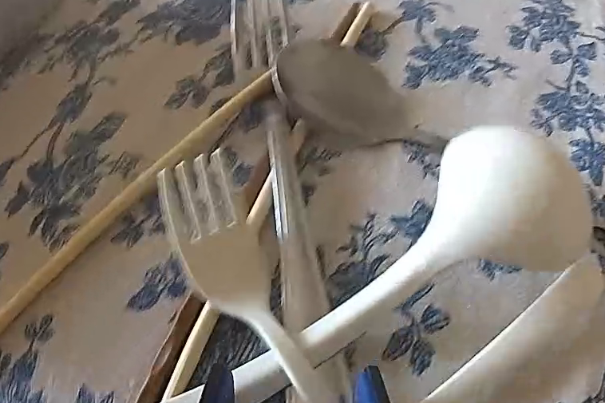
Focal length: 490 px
What is the maximum extent of the metal spoon at [326, 84]? Tell me briefly.
Answer:
around 0.066 m
How much distance separates the camera from the white plastic fork at [215, 242]? Answer in a sentence.
Answer:
The camera is 0.152 m from the white plastic fork at [215, 242].
